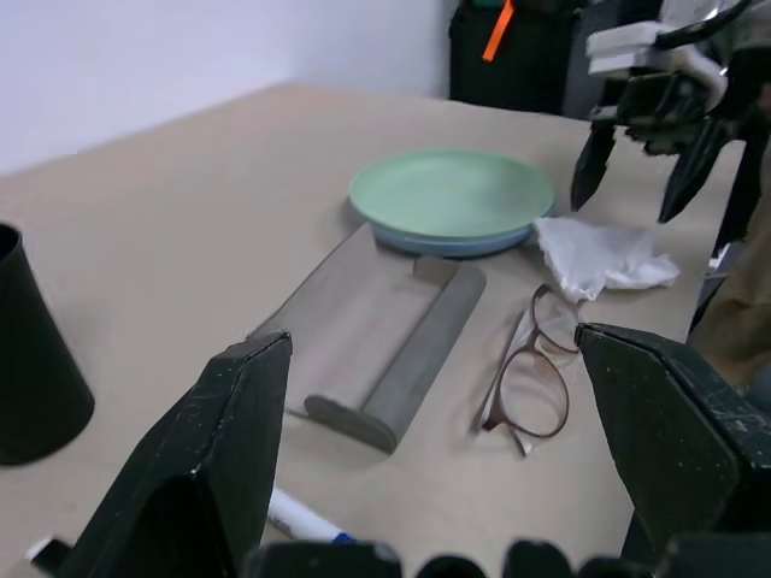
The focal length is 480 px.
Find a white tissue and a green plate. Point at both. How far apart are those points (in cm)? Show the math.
White tissue: at (590, 258), depth ≈ 35.7 cm
Green plate: at (429, 193), depth ≈ 45.8 cm
Gap in the image plane ≈ 13.3 cm
Depth gap = 45.8 − 35.7 = 10.1 cm
Straight-line distance = √(gap in the image plane² + depth gap²) = √(13.3² + 10.1²) = 16.7 cm
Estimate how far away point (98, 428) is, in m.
0.262
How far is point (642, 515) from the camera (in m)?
0.079
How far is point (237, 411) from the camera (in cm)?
6.9
